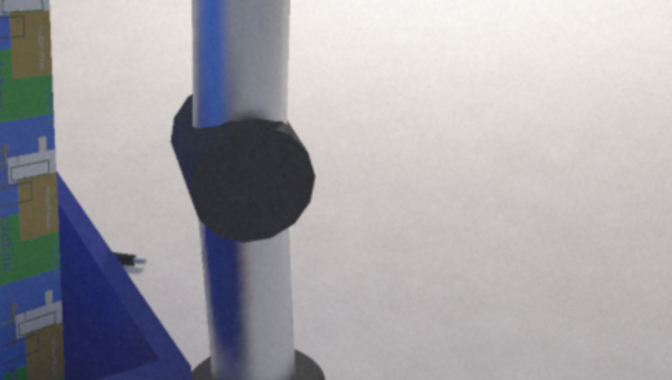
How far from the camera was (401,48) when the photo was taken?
1.347 metres

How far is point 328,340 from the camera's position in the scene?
2.476 ft

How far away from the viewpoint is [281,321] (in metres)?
0.617

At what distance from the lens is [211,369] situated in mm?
668

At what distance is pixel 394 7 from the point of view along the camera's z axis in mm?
1518

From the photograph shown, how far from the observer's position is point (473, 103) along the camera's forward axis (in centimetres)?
116.8

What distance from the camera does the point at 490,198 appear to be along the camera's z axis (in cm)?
95.4

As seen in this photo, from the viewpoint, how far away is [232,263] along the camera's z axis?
1.931 feet

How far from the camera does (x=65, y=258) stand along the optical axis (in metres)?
0.608
